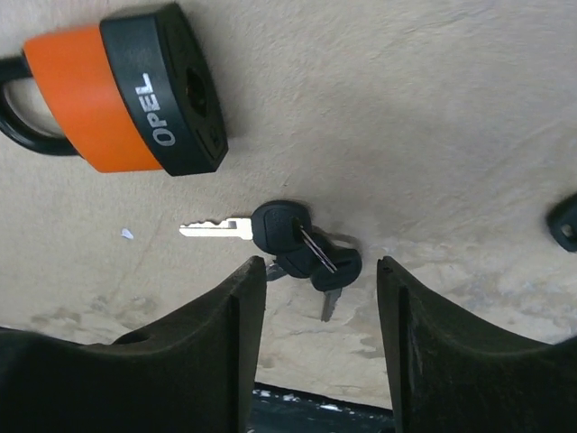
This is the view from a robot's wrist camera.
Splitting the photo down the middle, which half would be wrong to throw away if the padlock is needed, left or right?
Left
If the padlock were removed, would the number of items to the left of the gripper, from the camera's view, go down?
Yes
